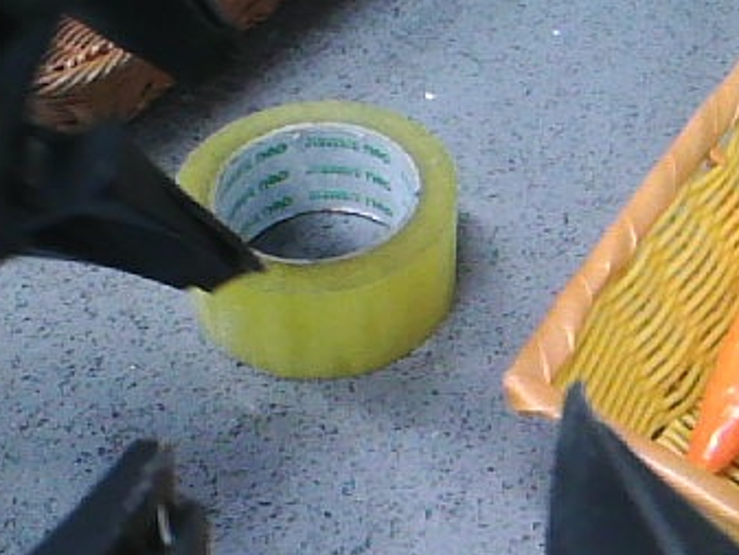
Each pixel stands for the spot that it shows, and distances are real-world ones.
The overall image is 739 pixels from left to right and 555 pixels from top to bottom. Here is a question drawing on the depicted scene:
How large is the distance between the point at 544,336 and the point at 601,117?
0.211 metres

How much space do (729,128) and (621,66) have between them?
135 millimetres

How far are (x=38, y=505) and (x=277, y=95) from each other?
24.1 centimetres

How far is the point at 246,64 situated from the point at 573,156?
0.176 metres

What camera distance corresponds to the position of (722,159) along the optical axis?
407 millimetres

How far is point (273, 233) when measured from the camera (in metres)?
0.466

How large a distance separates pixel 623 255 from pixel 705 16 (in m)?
0.263

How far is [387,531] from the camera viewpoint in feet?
1.199

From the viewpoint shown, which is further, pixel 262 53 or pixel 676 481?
pixel 262 53

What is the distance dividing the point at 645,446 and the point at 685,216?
0.374ft

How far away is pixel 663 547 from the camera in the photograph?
8.7 cm

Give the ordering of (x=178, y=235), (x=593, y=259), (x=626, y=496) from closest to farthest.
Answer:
(x=626, y=496), (x=178, y=235), (x=593, y=259)

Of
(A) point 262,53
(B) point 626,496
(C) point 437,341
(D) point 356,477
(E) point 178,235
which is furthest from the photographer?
(A) point 262,53

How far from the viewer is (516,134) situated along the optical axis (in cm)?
50.5

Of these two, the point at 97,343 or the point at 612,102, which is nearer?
the point at 97,343

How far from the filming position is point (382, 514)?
0.369 meters

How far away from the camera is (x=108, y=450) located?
392 mm

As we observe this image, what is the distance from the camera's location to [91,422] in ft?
1.313

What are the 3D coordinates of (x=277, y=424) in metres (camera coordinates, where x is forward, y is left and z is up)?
(0.397, 0.034, -0.053)

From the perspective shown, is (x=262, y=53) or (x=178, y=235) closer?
(x=178, y=235)

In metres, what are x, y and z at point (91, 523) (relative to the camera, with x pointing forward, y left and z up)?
(0.092, 0.024, -0.021)

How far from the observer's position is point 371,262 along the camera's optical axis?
0.384 m

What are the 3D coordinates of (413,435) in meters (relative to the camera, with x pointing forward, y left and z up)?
(0.391, -0.016, -0.056)
